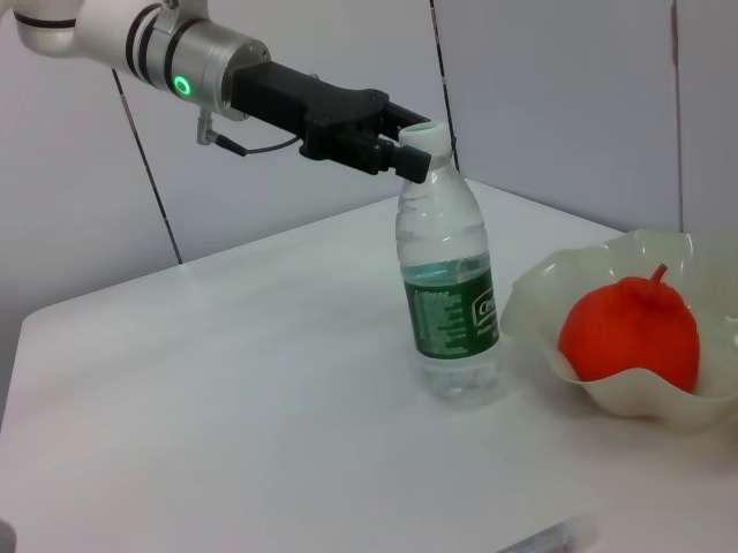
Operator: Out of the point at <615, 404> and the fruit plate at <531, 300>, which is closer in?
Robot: the point at <615, 404>
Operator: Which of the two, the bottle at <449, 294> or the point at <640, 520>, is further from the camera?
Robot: the bottle at <449, 294>
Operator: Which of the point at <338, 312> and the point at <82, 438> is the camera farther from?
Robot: the point at <338, 312>
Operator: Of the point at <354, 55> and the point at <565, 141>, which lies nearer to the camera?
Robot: the point at <565, 141>
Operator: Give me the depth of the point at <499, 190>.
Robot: roughly 90.4cm
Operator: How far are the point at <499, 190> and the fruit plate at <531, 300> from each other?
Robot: roughly 42.3cm
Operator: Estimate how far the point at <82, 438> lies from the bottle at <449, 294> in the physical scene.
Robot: roughly 31.4cm
